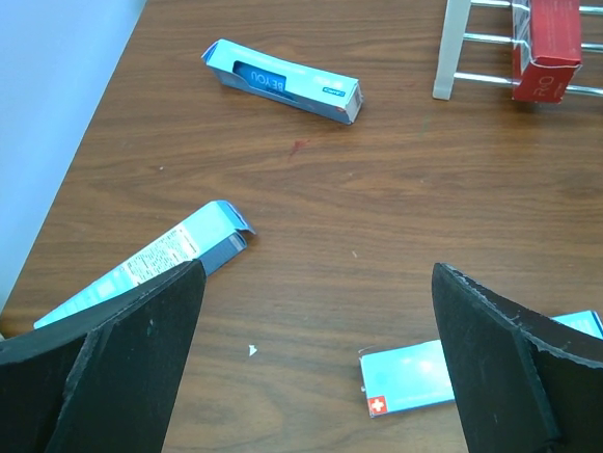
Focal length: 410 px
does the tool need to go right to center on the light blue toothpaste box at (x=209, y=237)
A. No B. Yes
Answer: A. No
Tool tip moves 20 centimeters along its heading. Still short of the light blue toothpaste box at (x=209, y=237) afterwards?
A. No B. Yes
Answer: A. No
